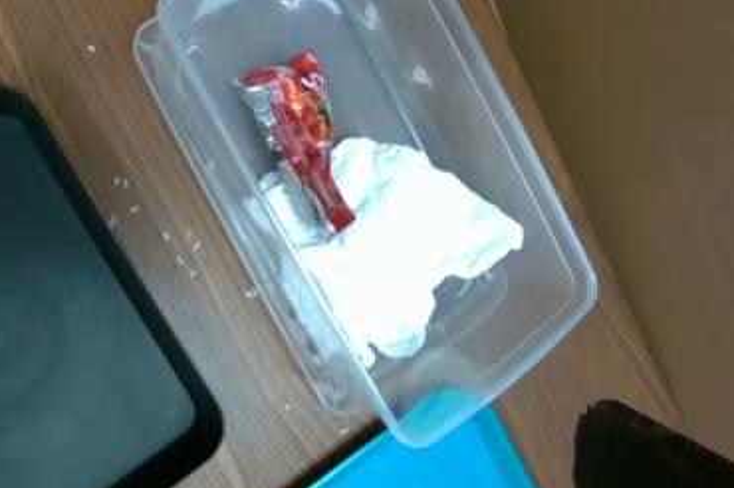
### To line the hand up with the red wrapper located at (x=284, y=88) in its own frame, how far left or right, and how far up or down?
0.008 m to the right; 0.061 m down

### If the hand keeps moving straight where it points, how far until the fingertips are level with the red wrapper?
roughly 0.382 m

